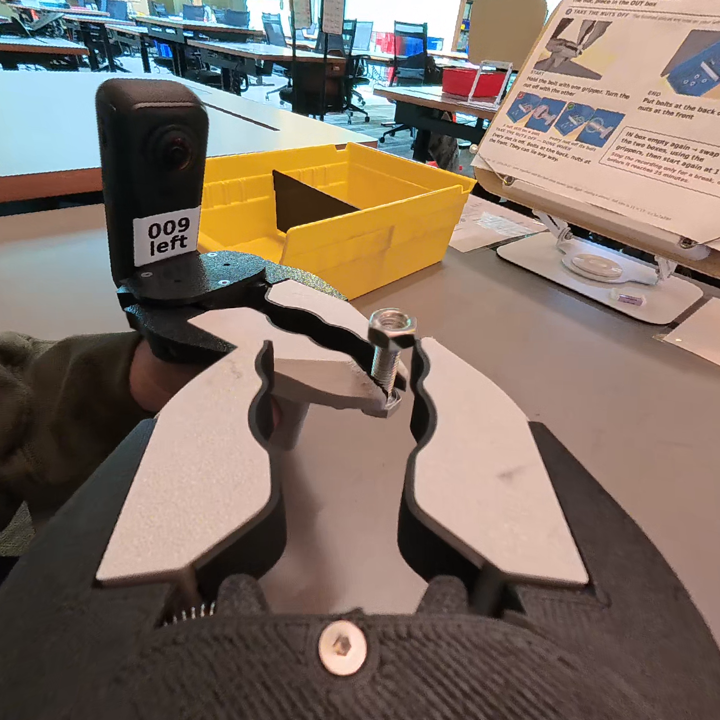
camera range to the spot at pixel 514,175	0.478 metres
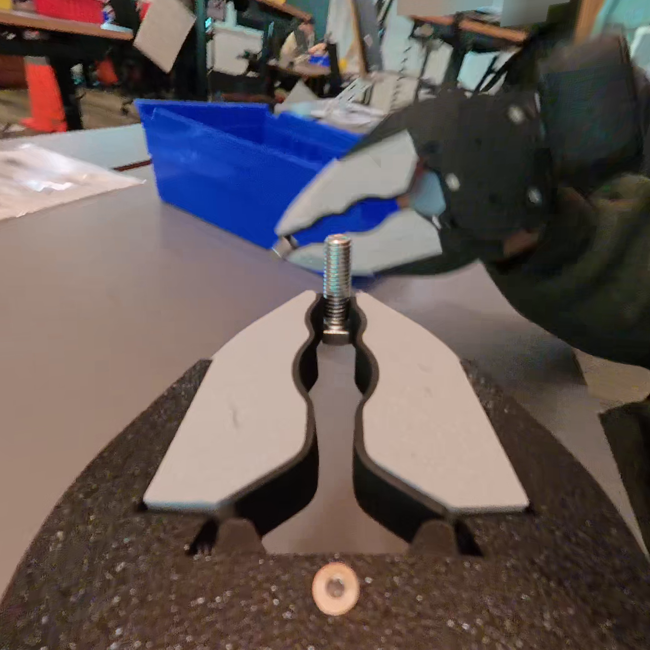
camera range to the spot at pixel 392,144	0.203 metres
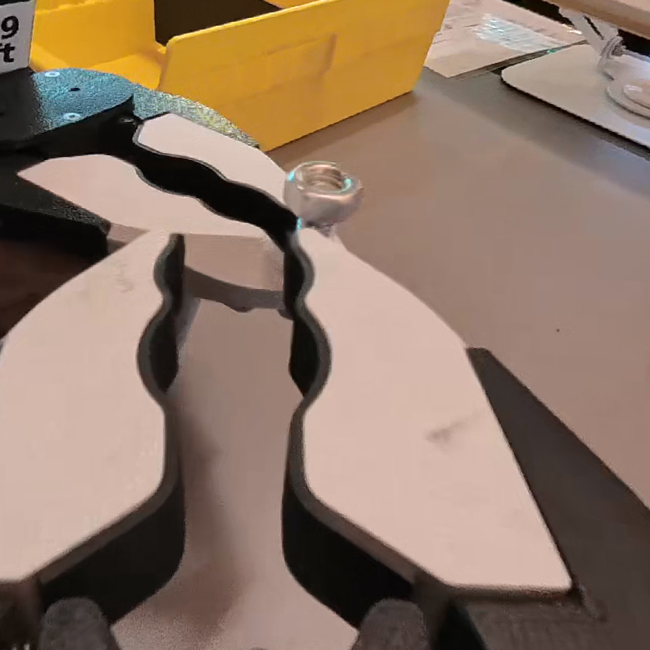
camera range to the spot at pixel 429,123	0.495 metres
